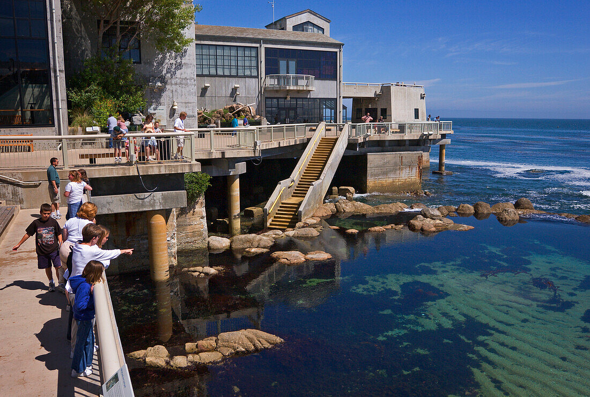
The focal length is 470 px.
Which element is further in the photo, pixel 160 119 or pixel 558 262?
pixel 160 119

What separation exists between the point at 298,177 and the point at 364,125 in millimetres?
9184

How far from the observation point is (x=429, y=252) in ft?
67.7

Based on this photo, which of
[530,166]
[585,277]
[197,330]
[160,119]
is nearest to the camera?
[197,330]

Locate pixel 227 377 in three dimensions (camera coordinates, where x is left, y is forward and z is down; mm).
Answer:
(1519, 10578, 4056)

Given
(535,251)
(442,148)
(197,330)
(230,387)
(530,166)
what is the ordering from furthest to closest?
(530,166) → (442,148) → (535,251) → (197,330) → (230,387)

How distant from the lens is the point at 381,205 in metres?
29.6

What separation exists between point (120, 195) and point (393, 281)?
977 cm

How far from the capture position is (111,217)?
52.3 ft

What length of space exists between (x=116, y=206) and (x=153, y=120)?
15.6 metres

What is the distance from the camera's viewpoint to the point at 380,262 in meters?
19.2

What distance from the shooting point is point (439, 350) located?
39.7ft

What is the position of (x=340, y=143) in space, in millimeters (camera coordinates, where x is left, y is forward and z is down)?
(-2972, 30375, -3546)

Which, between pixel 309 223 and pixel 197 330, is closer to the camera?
pixel 197 330

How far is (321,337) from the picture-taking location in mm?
12547

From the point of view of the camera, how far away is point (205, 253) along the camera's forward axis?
790 inches

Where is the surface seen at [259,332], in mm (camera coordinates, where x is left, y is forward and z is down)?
(934, 12461, 3565)

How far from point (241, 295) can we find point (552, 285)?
11.0 m

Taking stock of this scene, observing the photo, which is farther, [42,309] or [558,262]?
[558,262]

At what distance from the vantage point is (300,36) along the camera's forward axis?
3875cm

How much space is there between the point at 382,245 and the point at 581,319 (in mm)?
9194

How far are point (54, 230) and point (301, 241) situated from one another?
576 inches

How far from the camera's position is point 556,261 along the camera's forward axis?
1945 centimetres
